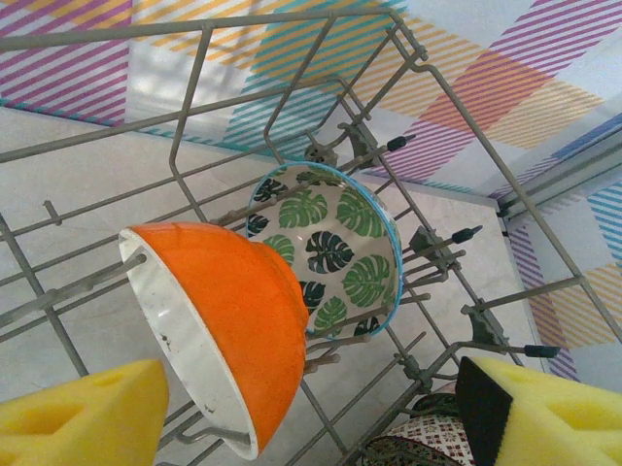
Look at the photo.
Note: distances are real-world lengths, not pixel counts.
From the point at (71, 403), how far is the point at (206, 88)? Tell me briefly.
Around 29.2 centimeters.
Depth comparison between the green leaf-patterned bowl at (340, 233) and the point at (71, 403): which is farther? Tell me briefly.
Farther: the green leaf-patterned bowl at (340, 233)
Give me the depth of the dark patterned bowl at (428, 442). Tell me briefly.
About 22.0 centimeters.
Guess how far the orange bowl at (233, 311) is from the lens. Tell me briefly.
The depth is 14.0 centimeters.
